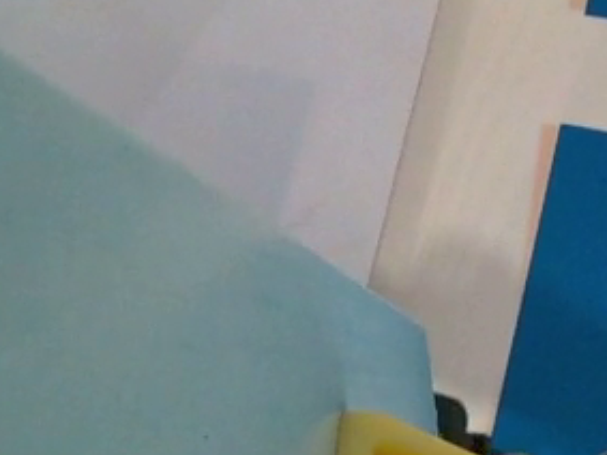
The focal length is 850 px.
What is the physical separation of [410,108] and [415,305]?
0.601ft

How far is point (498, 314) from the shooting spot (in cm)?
77.1

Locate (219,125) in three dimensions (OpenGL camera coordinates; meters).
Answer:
(-0.039, 0.048, -0.397)

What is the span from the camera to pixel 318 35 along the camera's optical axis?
1.616ft

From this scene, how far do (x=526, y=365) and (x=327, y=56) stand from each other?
380 mm

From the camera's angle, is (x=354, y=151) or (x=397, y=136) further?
(x=397, y=136)

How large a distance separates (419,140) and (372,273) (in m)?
0.136

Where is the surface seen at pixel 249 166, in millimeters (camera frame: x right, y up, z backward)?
(-28, 32, -441)

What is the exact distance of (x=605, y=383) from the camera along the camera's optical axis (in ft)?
2.421

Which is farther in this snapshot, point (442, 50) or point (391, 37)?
point (442, 50)

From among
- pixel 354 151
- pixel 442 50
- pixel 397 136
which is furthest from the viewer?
pixel 442 50

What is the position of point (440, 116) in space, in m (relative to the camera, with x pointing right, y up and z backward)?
(0.133, 0.108, -0.811)

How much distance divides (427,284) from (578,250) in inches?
5.47

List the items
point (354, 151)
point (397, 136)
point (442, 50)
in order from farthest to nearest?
point (442, 50), point (397, 136), point (354, 151)

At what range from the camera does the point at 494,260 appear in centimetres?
77.9

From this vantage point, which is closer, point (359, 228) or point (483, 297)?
point (359, 228)

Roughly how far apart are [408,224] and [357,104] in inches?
9.23

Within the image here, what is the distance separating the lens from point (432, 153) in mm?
807

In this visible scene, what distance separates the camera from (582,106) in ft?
2.554

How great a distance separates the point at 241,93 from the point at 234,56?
0.021 metres

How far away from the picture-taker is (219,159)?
40.6 centimetres

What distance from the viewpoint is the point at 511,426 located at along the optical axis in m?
0.754

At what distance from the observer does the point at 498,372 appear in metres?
0.764
